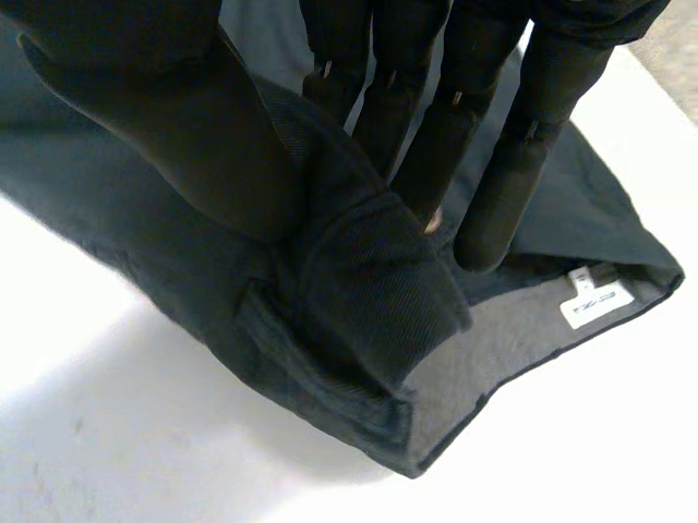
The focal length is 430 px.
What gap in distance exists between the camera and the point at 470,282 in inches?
9.66

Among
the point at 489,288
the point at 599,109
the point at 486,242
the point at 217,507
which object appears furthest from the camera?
the point at 599,109

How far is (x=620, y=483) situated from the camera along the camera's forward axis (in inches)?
9.16

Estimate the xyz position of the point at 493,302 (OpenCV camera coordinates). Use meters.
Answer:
(0.084, 0.025, 0.244)

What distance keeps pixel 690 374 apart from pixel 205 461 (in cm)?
31.9

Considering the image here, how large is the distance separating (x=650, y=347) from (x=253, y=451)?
266 millimetres

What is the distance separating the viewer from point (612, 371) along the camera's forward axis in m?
0.261

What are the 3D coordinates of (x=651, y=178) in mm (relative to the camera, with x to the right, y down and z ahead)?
(296, -77, 411)

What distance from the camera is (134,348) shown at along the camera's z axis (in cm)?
18.2

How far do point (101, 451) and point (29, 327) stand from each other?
58mm

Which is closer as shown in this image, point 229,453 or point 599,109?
point 229,453

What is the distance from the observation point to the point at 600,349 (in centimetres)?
26.3

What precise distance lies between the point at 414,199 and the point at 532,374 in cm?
15.4

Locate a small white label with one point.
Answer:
(594, 298)

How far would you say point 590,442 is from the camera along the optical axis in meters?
0.235

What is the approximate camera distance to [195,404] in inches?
7.19

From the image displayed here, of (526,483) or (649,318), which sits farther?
(649,318)

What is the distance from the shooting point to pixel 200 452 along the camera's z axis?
17.8 cm
